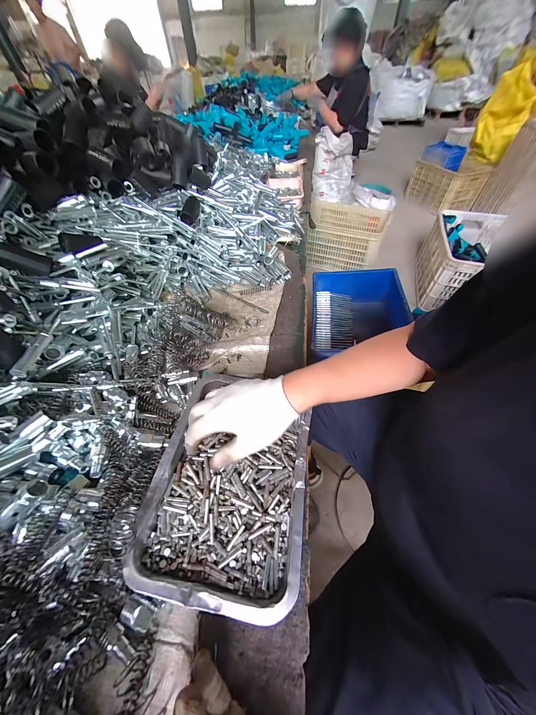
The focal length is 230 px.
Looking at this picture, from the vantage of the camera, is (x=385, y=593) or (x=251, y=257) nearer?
(x=385, y=593)

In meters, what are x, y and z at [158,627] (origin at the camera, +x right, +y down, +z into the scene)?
(-0.110, 0.269, 0.232)

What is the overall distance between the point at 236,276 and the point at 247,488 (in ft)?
1.525

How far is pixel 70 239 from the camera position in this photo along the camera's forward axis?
0.407 metres

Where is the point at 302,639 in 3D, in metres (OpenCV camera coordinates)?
(0.034, 0.270, 0.223)

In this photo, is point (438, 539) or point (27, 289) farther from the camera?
point (27, 289)

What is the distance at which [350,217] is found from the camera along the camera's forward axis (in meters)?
1.715

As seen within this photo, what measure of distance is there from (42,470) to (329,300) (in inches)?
34.59

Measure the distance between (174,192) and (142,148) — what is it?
93 millimetres

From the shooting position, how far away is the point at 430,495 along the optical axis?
0.247 metres

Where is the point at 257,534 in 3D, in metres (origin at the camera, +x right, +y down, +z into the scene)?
(-0.012, 0.196, 0.257)

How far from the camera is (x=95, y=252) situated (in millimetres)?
430

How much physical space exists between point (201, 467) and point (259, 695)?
0.195 meters

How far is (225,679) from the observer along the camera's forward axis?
0.207 metres

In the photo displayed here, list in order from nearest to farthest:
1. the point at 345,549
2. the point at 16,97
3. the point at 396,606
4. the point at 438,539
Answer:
1. the point at 438,539
2. the point at 396,606
3. the point at 16,97
4. the point at 345,549

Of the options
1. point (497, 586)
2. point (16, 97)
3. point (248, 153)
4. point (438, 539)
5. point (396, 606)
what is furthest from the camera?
point (248, 153)

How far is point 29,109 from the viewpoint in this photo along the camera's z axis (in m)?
0.450

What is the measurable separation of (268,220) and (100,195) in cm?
39.5

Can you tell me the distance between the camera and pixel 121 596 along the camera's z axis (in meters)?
0.233

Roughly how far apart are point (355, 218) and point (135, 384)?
1909mm

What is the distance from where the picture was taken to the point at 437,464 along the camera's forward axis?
0.241m

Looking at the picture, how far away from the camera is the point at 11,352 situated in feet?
1.090

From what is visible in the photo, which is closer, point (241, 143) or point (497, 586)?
point (497, 586)
